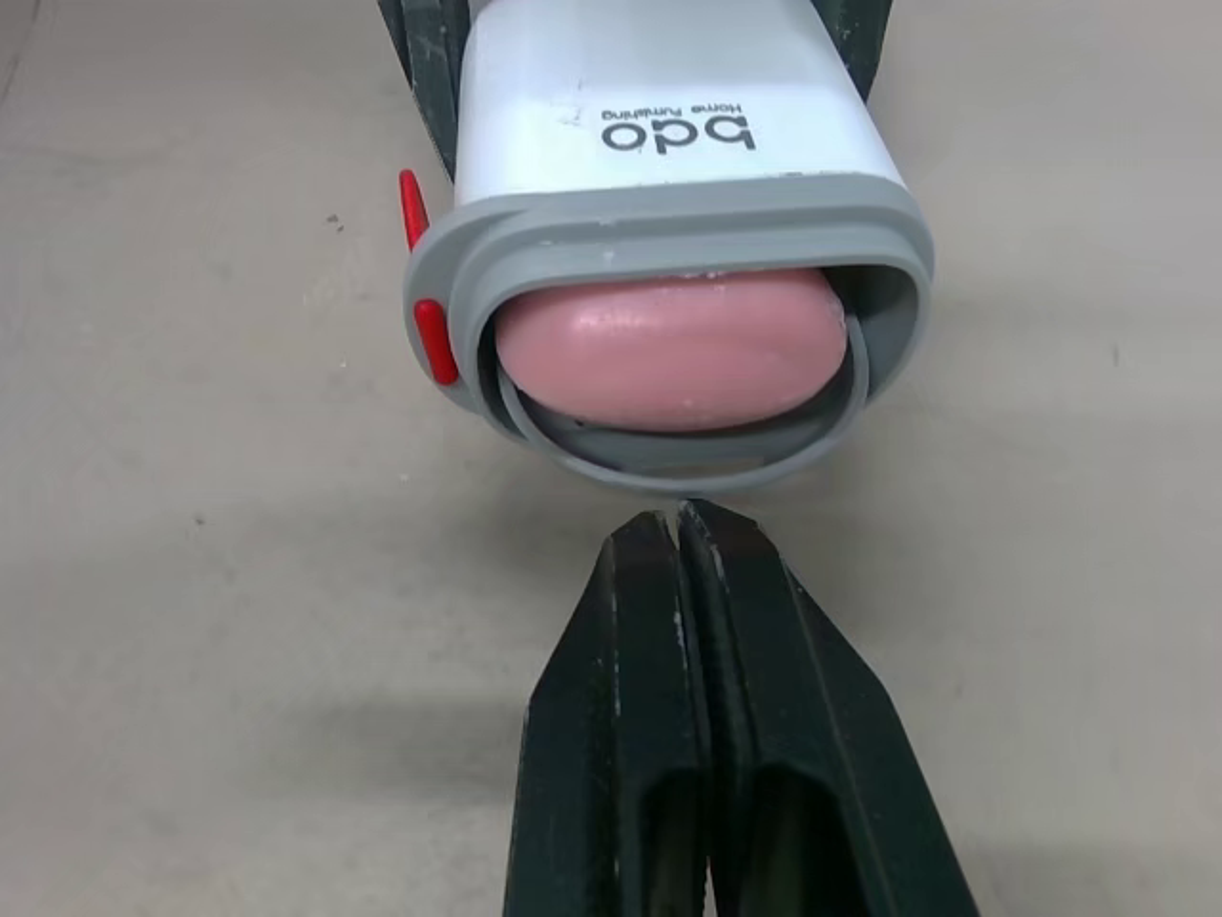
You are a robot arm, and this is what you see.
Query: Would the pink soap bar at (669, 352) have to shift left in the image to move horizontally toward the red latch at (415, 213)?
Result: yes
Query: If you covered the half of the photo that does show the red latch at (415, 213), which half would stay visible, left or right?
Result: right
